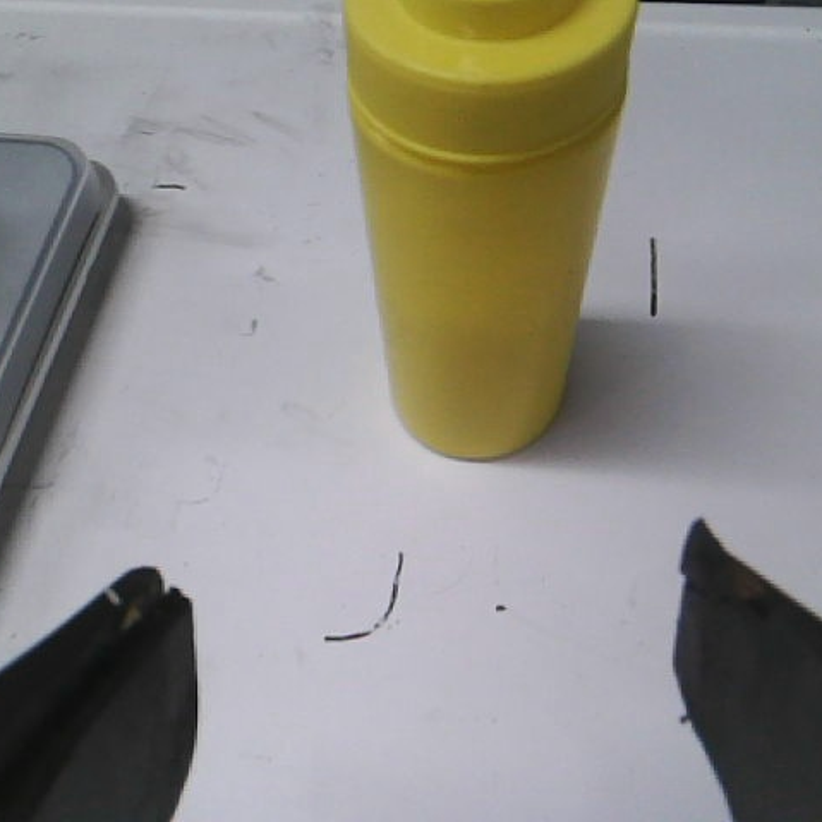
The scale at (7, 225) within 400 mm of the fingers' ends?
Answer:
yes
